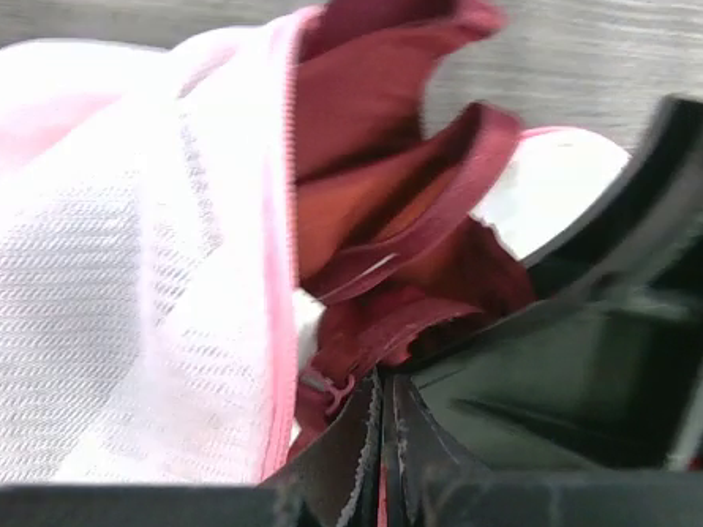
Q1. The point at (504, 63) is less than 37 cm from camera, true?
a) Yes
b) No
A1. a) Yes

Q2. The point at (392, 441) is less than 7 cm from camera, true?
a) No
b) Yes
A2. a) No

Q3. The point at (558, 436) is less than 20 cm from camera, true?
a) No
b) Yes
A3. b) Yes

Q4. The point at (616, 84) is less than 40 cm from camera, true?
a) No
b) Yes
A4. b) Yes

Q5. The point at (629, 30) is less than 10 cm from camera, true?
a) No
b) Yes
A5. a) No

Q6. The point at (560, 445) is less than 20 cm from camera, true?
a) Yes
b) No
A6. a) Yes

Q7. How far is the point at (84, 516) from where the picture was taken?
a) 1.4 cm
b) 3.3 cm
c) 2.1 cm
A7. b) 3.3 cm

